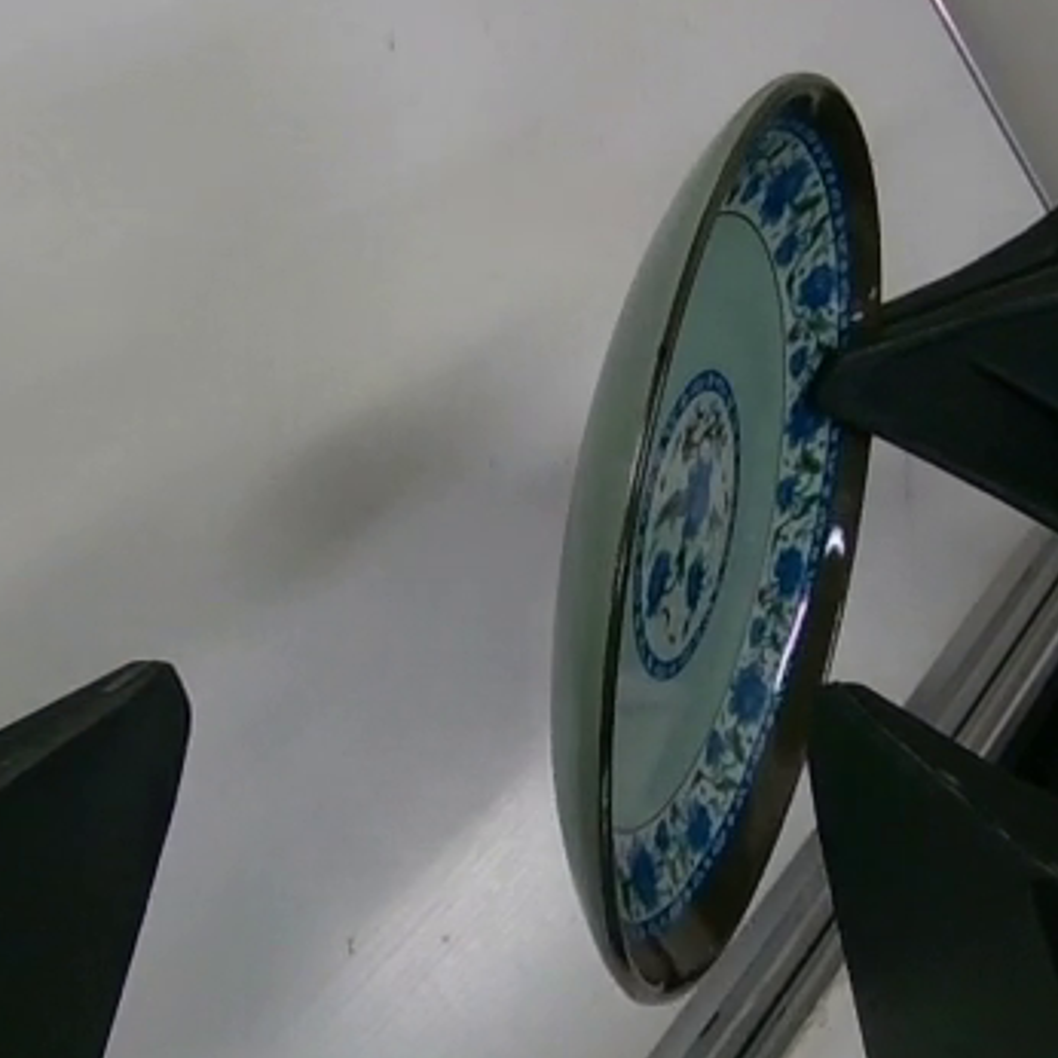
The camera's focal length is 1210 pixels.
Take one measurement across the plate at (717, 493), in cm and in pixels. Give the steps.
True size ≈ 14.1 cm
Edges: (634, 993), (786, 79)
Apparent size = √((786 − 634)² + (993 − 79)²) = 927 px
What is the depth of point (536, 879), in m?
0.404
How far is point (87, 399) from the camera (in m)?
0.350
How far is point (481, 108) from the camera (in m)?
0.457
